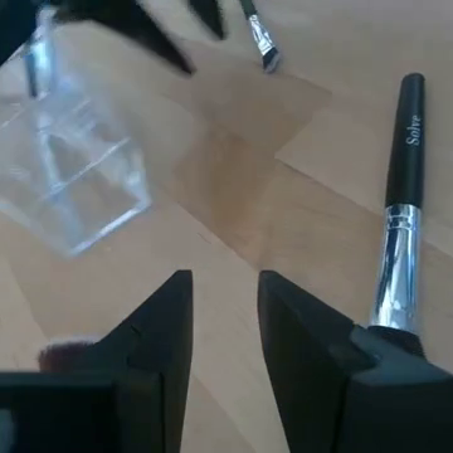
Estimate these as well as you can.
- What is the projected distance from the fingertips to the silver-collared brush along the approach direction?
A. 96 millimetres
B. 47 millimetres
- B. 47 millimetres
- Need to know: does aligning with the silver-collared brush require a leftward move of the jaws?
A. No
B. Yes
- A. No
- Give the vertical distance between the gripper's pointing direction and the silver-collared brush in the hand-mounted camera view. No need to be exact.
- Up: 10 millimetres.
